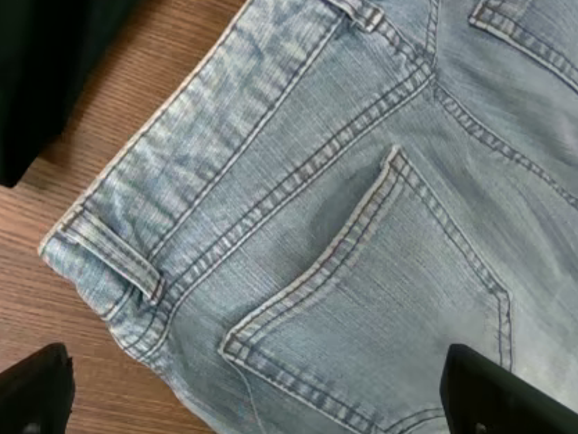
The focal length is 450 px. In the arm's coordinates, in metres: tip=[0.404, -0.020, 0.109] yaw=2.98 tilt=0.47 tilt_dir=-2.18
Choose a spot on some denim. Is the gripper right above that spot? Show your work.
Denim: at (404, 186)
Spot straight below the gripper: (204, 270)
Offset right in the image ≈ 0.102 m
Offset up in the image ≈ 0.040 m
Image right, in the arm's axes = (cos(yaw), sin(yaw)) = (cos(2.98), sin(2.98)) = (-0.987, 0.161)
Image up, in the arm's axes = (-sin(yaw), cos(yaw)) = (-0.161, -0.987)
Move = offset right · image right + offset up · image up = 0.102 · (-0.987, 0.161) + 0.040 · (-0.161, -0.987) = (-0.107, -0.023) m
Target = tip + move = (0.404, -0.020) + (-0.107, -0.023) = (0.297, -0.043) m
Length of the move = √((-0.107)² + (-0.023)²) = 0.109 m
Lined up (within 0.02 m)? 0.109 ≥ 0.02, so no
